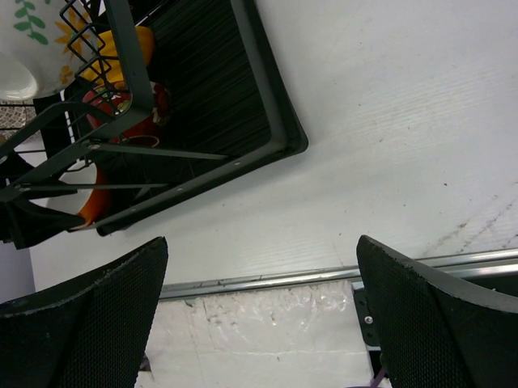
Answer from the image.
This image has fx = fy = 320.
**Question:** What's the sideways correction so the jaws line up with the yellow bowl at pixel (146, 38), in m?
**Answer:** Left: 0.166 m

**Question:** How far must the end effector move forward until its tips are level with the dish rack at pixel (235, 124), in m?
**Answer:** 0.281 m

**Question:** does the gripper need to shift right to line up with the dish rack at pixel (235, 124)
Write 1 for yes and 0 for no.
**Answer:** 0

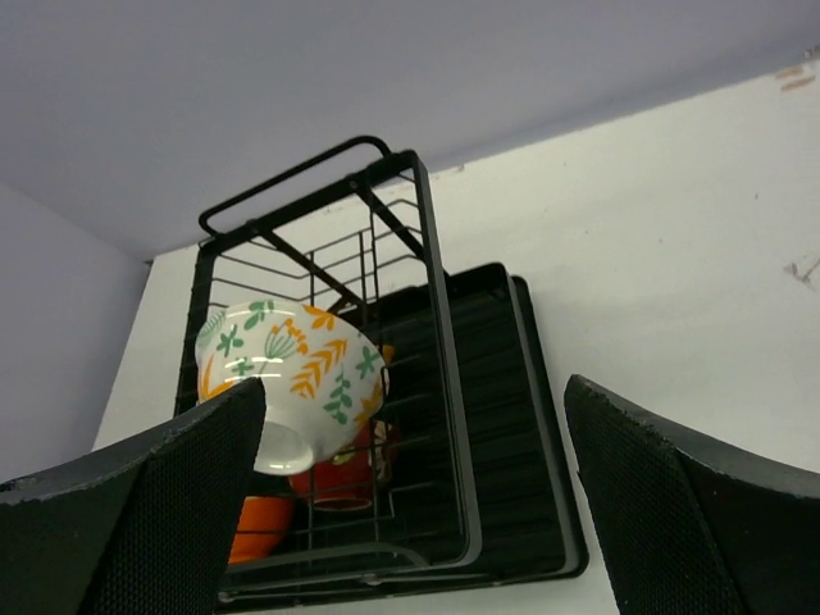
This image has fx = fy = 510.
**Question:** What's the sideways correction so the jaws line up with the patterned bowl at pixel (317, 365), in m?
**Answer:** Left: 0.052 m

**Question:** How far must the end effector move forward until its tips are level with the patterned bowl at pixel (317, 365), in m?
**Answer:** 0.065 m

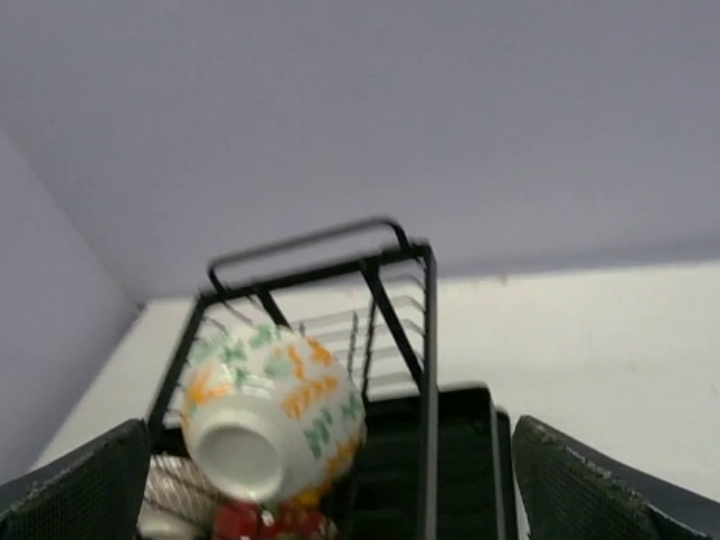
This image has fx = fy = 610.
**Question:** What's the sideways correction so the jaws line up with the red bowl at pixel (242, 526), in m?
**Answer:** Left: 0.076 m

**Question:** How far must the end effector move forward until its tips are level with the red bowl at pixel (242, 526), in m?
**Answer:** 0.124 m

